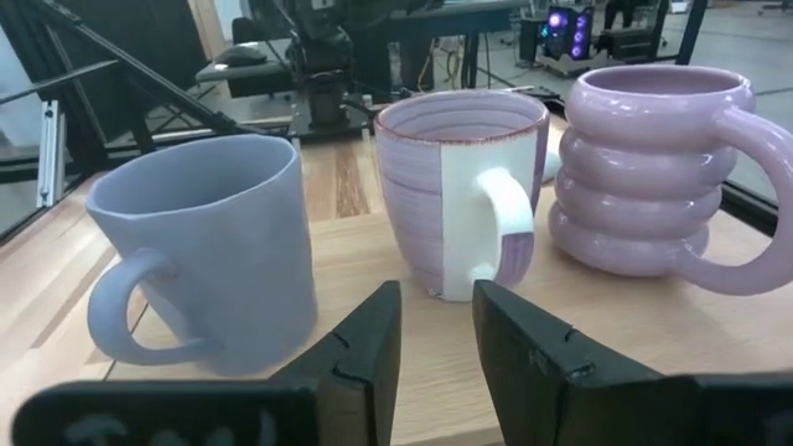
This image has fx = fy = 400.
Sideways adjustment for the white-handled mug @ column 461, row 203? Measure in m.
Probably 0.018 m to the right.

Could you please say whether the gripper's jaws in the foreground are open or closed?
Open, with a gap

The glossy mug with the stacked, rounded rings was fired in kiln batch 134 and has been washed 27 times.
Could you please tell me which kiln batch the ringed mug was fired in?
The ringed mug was fired in kiln batch 134.

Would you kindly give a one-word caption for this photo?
Mugs

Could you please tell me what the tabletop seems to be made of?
The tabletop seems to be made of wood.

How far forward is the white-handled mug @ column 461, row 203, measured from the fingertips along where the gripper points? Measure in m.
Estimated 0.075 m.

